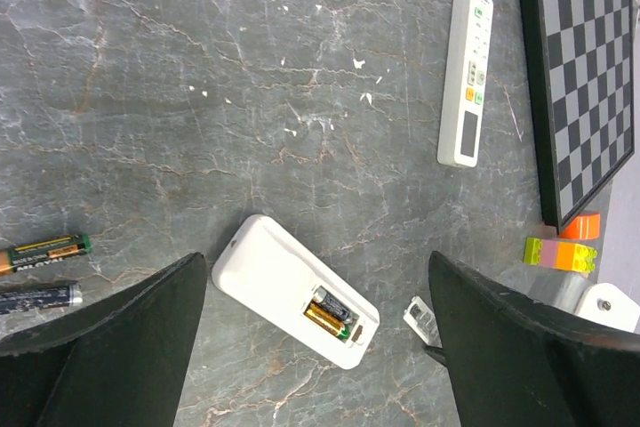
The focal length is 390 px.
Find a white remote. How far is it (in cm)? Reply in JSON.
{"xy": [466, 58], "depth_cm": 32.0}
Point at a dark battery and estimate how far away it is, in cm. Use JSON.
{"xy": [26, 257], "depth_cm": 15.8}
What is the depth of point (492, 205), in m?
0.402
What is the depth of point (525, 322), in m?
0.082
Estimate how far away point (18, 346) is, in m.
0.066
